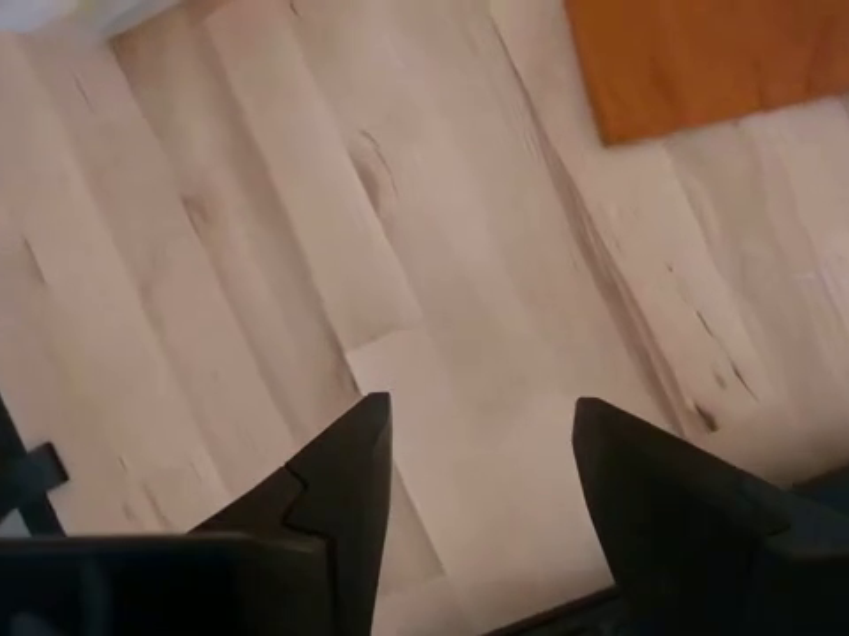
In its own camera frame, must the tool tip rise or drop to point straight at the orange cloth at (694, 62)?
up
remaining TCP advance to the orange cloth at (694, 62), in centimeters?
19.6
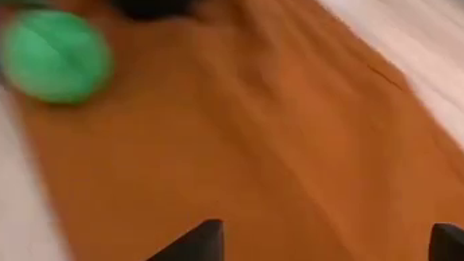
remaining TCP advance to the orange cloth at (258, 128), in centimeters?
15.2
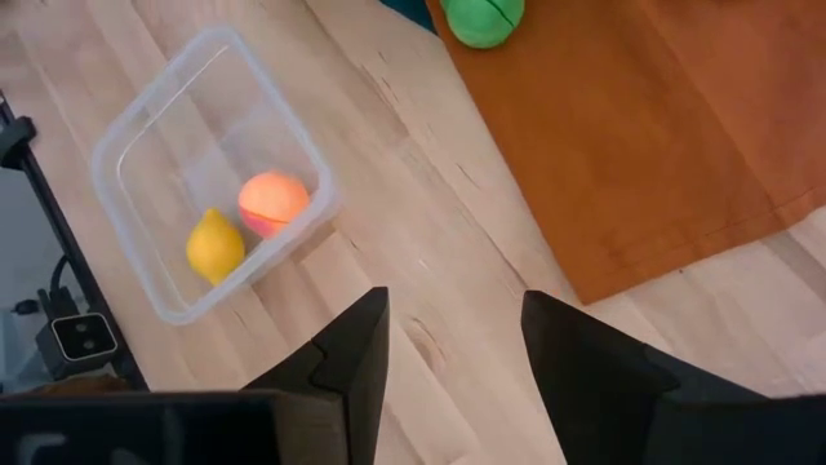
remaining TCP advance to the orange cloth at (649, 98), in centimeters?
18.3
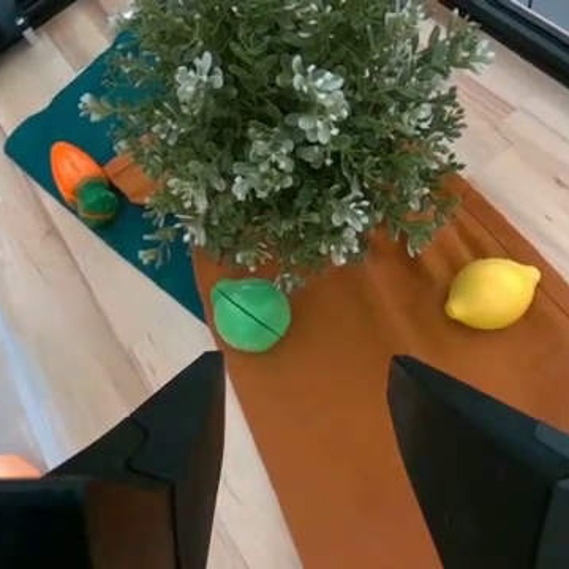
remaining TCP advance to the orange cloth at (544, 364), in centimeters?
18.1
